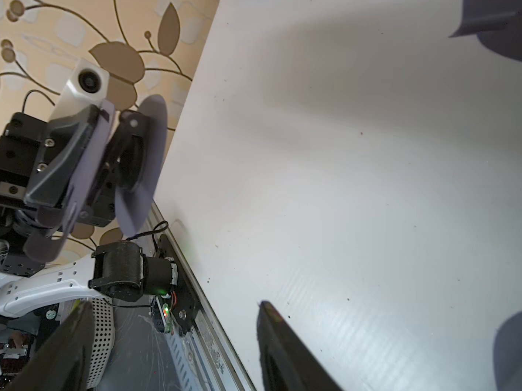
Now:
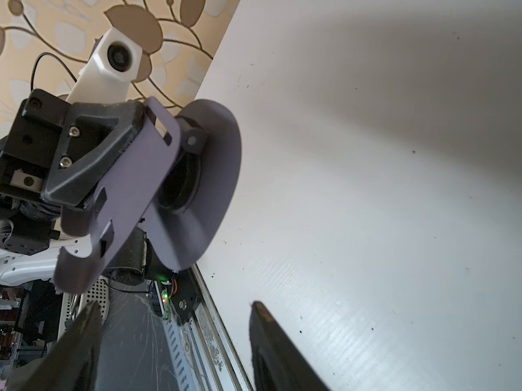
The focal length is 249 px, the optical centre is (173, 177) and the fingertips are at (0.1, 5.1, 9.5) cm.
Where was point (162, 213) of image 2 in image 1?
[124, 196]
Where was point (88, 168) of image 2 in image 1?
[59, 167]
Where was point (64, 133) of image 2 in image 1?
[42, 146]
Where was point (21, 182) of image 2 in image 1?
[6, 191]
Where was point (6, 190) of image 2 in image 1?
out of view
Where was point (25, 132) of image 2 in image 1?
[8, 148]
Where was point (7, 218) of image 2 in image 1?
[2, 237]
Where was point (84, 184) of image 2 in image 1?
[57, 183]
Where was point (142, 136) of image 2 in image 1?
[98, 132]
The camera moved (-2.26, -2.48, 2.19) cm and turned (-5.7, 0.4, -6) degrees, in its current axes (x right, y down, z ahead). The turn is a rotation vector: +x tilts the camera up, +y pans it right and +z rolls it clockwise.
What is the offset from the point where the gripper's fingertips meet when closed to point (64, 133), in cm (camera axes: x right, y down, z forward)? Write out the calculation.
Match in image 1: (42, 146)
Lens distortion: small
With the camera's turn undone = (42, 146) rotated by (5.7, -0.4, 6) degrees = (42, 106)
Disparity in y = 106 − 133 = -27 px
Pixels from centre = 106 − 177 = -71 px
Depth = (focal length × move down − pixels from centre × move ahead) ÷ disparity = (249 × (-2.48) − (-71) × 2.19) ÷ (-27) = (-617.52 − (-155.49)) ÷ (-27) = -462.03 ÷ (-27) = 17.1 cm
Right of the camera ≈ -7.5 cm
Down from the camera ≈ -2.8 cm
From the fingertips = (right, down, depth) − fingertips = (-7.5, -2.8, 17.1) − (0.1, 5.1, 9.5) = (-7.6, -7.9, 7.6) cm
If I closed now, would that point be between the fingertips? no
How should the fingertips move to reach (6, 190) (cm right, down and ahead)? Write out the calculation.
Match in image 1: out of view, so can't triangulate
Depth ≈ 17.2 cm
Right of the camera = (x − centre x) × depth ÷ focal length = (6 − 173) × 17.2 ÷ 249 = -11.5 cm
Down from the camera = (y − centre y) × depth ÷ focal length = (190 − 177) × 17.2 ÷ 249 = 0.9 cm
From the fingertips = (right, down, depth) − fingertips = (-11.5, 0.9, 17.2) − (0.1, 5.1, 9.5) = (-11.6, -4.2, 7.7) cm
If I closed now, would that point be between the fingertips? no
